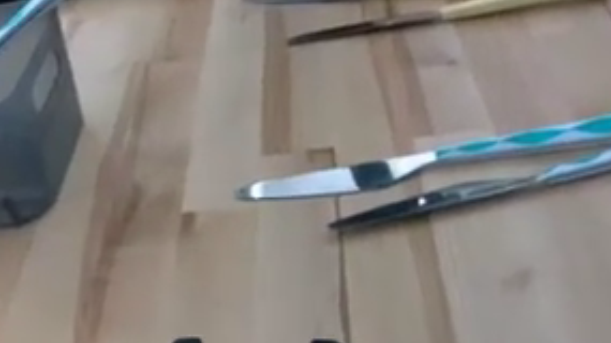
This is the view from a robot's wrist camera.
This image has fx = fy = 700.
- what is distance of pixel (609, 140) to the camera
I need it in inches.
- 15.2 in.
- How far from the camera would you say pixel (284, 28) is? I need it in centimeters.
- 54.3 cm.
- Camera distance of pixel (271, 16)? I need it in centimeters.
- 56.2 cm.
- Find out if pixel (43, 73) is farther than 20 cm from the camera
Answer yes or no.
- Yes.
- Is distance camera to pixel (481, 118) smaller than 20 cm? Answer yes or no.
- No.
